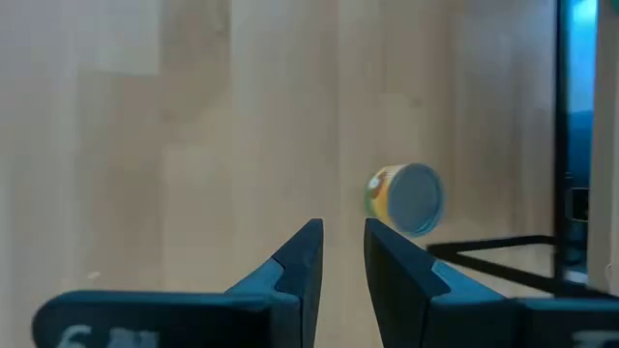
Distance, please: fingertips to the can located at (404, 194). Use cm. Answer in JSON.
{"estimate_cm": 17.7}
